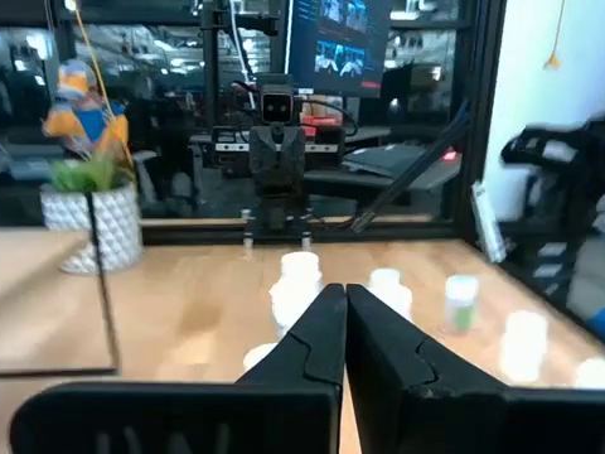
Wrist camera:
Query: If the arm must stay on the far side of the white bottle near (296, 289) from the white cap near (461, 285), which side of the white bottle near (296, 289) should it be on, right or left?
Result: Left
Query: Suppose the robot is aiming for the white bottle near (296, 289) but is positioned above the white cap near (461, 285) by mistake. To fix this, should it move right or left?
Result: Left
